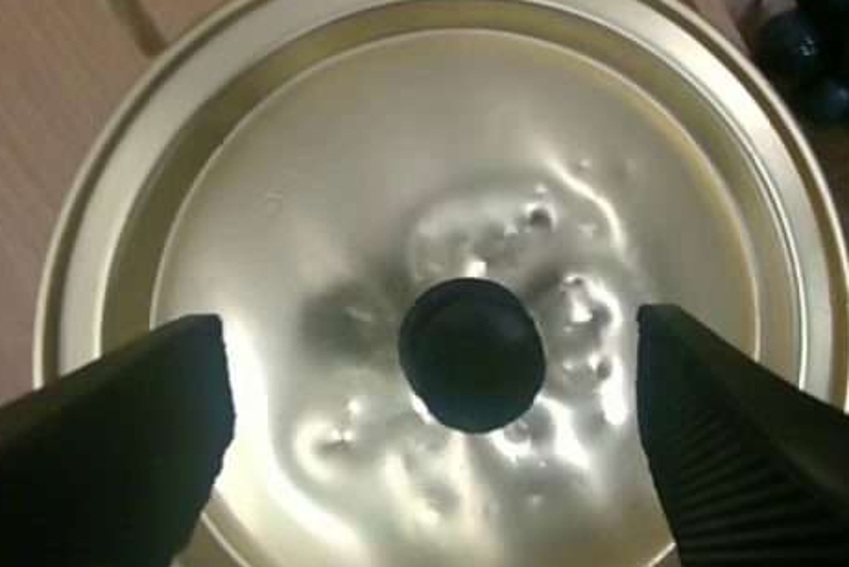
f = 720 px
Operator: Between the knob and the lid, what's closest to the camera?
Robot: the knob
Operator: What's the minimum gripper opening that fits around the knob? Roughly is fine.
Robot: about 25 millimetres
